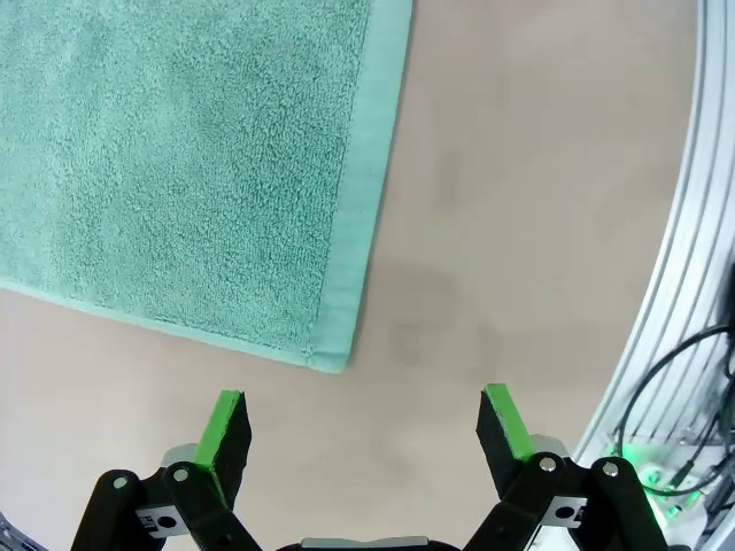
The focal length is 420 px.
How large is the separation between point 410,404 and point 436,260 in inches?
3.23

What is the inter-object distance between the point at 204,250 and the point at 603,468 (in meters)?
0.195

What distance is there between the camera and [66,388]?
9.68 inches

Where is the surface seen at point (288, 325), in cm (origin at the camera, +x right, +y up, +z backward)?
(-4.0, -2.2, -21.2)

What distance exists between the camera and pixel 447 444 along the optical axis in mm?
228

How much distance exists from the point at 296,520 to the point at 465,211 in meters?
0.234

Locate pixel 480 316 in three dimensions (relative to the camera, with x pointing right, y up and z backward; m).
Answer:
(0.057, -0.017, -0.202)

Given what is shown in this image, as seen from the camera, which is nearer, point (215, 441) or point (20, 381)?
point (215, 441)

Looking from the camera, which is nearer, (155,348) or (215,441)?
(215,441)

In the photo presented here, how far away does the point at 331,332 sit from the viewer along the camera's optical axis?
21.1 centimetres

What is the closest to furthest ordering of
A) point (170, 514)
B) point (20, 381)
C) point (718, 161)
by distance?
point (170, 514)
point (20, 381)
point (718, 161)

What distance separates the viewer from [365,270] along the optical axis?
0.653 ft

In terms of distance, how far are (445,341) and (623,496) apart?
0.134 m

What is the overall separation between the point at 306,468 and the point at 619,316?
0.205m

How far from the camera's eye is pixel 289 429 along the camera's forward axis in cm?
23.3

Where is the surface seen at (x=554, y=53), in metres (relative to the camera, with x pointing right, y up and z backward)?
(0.087, 0.106, -0.159)

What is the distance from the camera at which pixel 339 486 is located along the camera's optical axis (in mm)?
245

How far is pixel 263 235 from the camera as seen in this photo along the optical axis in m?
0.197

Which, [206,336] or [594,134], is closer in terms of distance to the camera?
[594,134]

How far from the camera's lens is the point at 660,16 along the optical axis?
0.470 ft

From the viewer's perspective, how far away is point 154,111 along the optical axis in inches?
7.21

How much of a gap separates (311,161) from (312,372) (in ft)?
0.359

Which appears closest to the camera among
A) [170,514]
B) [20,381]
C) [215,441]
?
[170,514]
